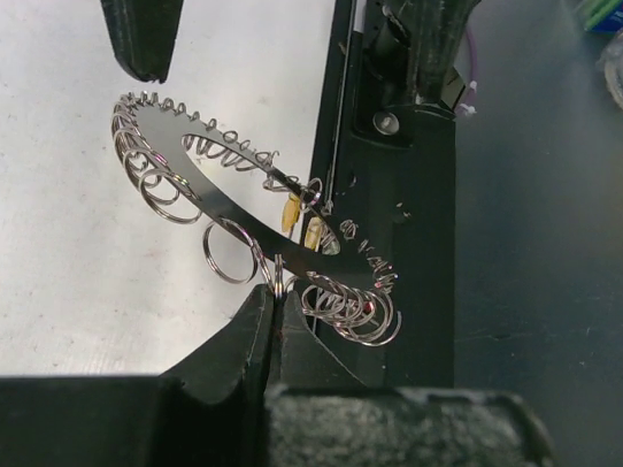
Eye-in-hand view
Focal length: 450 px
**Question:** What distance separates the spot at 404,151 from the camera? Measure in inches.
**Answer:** 19.4 in

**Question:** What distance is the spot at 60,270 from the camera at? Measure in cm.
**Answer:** 35.2 cm

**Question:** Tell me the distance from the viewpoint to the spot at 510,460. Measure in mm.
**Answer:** 30 mm

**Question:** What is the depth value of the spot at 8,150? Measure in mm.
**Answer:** 375 mm

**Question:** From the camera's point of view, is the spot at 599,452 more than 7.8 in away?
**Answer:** yes

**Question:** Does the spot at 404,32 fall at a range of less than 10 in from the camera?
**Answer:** no

